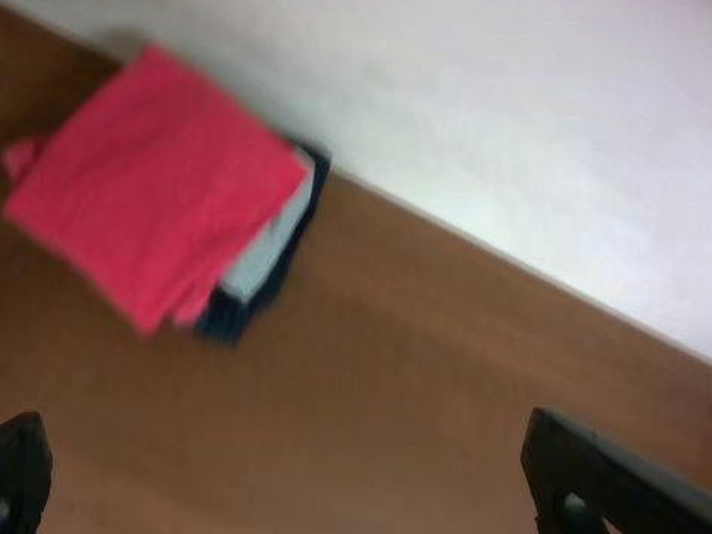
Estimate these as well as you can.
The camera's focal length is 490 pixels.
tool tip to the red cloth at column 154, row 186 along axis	374 mm
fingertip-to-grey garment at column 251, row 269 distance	396 mm
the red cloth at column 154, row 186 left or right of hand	left
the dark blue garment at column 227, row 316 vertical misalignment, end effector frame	201 mm down
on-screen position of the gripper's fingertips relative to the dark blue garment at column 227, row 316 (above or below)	below
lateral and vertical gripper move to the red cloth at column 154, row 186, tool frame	128 mm left, 65 mm down
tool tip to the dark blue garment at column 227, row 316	420 mm
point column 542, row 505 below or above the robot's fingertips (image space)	below
